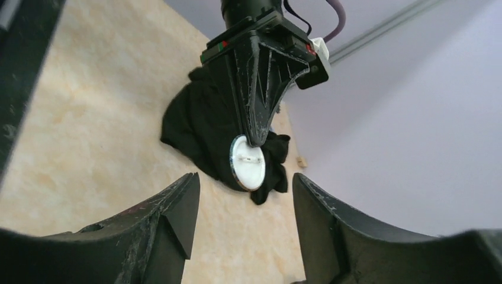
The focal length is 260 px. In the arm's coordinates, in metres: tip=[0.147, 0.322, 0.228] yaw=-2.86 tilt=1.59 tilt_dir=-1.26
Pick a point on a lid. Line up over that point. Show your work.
Lid: pixel (246, 156)
Going straight down, the gripper lands at: (61, 255)
Error right in the picture ≈ 0.020 m
Error up in the picture ≈ 0.038 m
Picture right, in the arm's axes = (cos(yaw), sin(yaw)) = (cos(-2.86), sin(-2.86)) = (-0.961, -0.278)
Picture up, in the arm's axes = (-sin(yaw), cos(yaw)) = (0.278, -0.961)
Move = error right × picture right + error up × picture up = 0.020 × (-0.961, -0.278) + 0.038 × (0.278, -0.961) = (-0.009, -0.042) m
Goal = tip + move = (0.147, 0.322) + (-0.009, -0.042) = (0.138, 0.280) m
Length of the move = √((-0.009)² + (-0.042)²) = 0.043 m
Lined up to begin with (within 0.02 m)? 0.043 ≥ 0.02, so no
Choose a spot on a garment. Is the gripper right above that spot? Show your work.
Garment: pixel (199, 127)
Going straight down, the gripper lands at: (61, 255)
Error right in the picture ≈ 0.103 m
Error up in the picture ≈ 0.241 m
Picture right, in the arm's axes = (cos(yaw), sin(yaw)) = (cos(-2.86), sin(-2.86)) = (-0.961, -0.278)
Picture up, in the arm's axes = (-sin(yaw), cos(yaw)) = (0.278, -0.961)
Move = error right × picture right + error up × picture up = 0.103 × (-0.961, -0.278) + 0.241 × (0.278, -0.961) = (-0.032, -0.260) m
Goal = tip + move = (0.147, 0.322) + (-0.032, -0.260) = (0.115, 0.062) m
Length of the move = √((-0.032)² + (-0.260)²) = 0.262 m
Lined up (within 0.02 m)? 0.262 ≥ 0.02, so no
